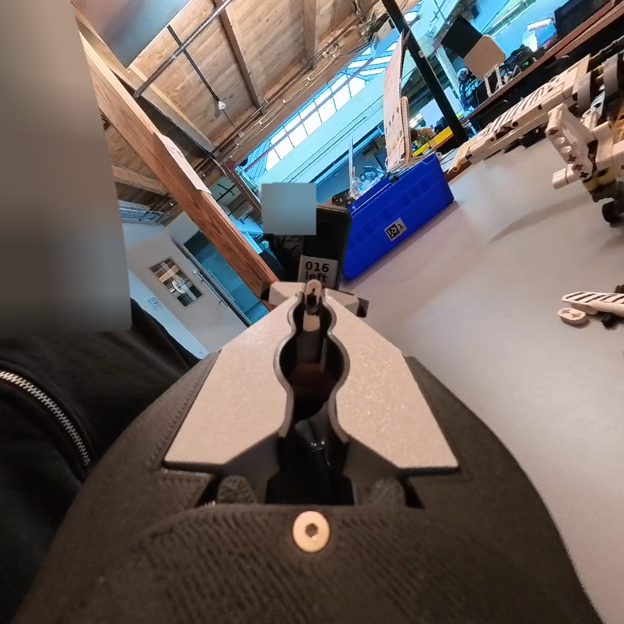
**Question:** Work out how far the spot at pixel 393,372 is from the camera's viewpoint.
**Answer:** 0.087 meters

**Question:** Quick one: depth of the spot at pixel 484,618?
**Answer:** 0.039 meters

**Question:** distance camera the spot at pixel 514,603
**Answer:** 0.041 meters

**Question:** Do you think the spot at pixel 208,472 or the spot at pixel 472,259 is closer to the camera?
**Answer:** the spot at pixel 208,472

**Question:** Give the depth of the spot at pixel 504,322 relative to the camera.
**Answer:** 0.210 meters

